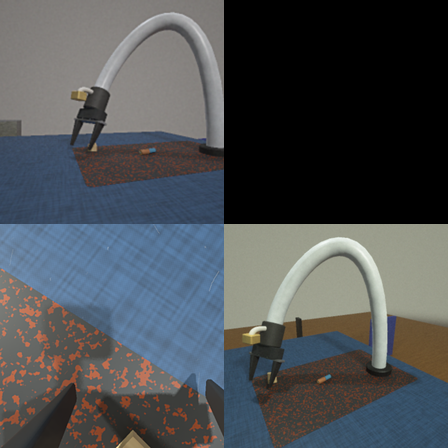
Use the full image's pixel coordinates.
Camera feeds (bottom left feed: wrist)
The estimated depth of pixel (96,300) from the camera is 155 millimeters.
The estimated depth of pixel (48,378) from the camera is 149 millimeters.
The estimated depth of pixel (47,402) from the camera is 147 millimeters.
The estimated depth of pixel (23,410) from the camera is 148 millimeters.
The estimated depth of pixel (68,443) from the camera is 142 millimeters.
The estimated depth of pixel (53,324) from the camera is 154 millimeters.
